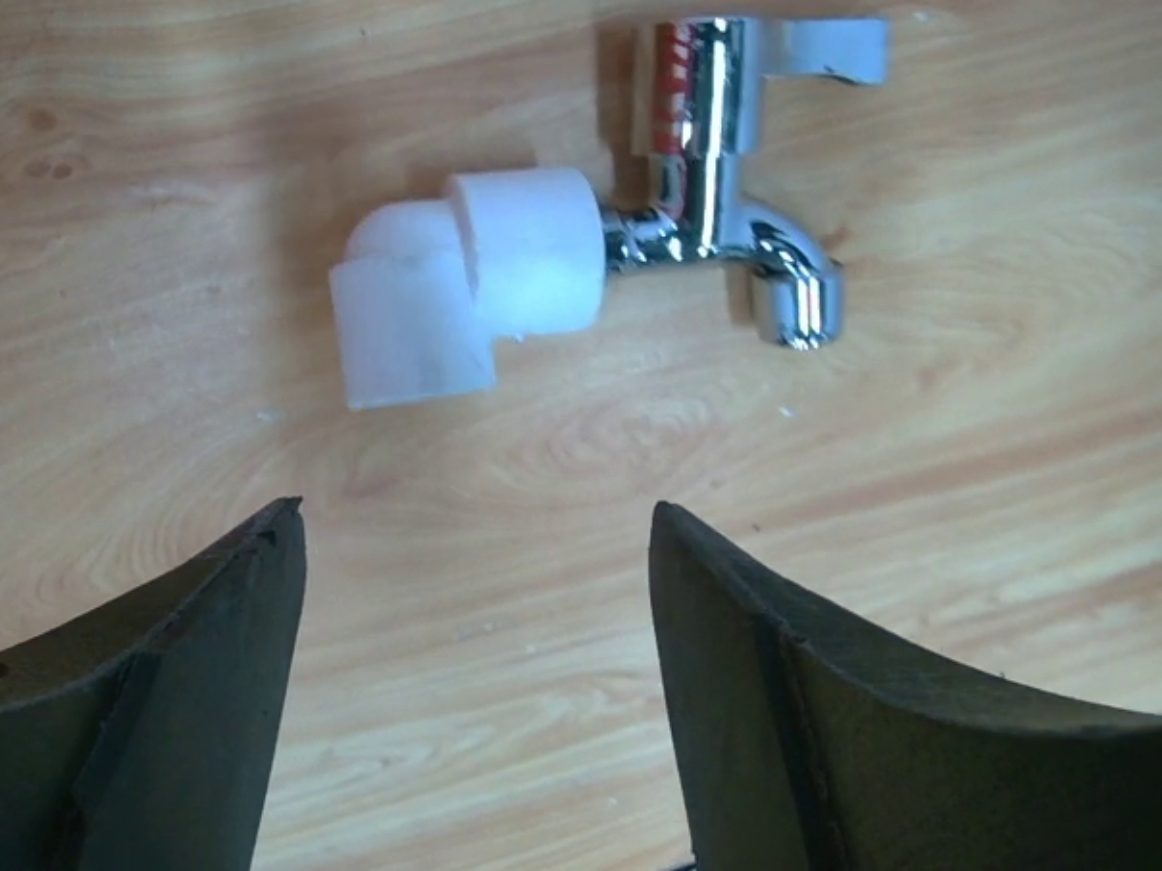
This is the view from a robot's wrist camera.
### Estimate depth: the silver faucet at (710, 58).
(A) 34.2 centimeters (B) 65.3 centimeters (C) 17.9 centimeters
C

### The white fitting at (472, 270) — depth?
(A) 34.6 centimeters (B) 17.4 centimeters (C) 68.9 centimeters (D) 137.3 centimeters
B

### What would you say the width of the white fitting at (472, 270) is?
(A) 5.8 centimeters (B) 11.2 centimeters
A

